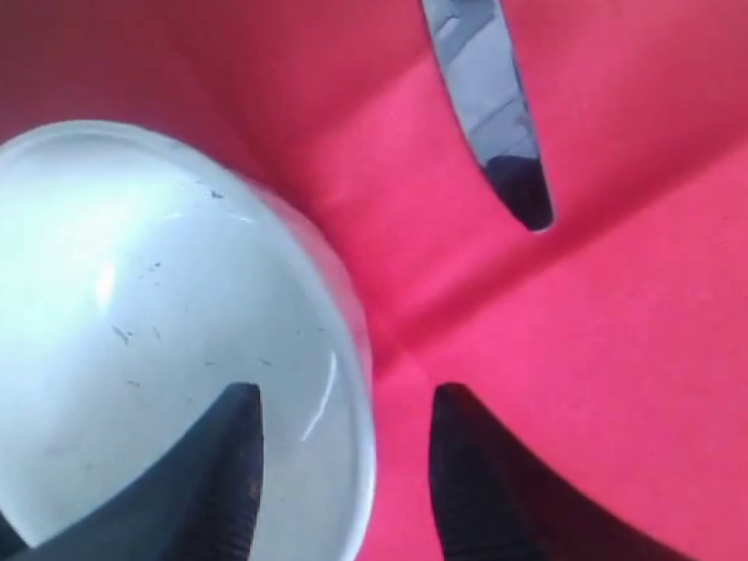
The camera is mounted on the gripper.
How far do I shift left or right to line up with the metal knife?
1.3 inches to the right
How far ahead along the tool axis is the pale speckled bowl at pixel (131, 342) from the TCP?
2.9 inches
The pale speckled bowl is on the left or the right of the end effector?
Left
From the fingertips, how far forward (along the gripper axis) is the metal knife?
1.9 inches
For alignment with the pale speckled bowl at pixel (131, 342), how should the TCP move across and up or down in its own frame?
2.6 inches to the left / 0.9 inches down
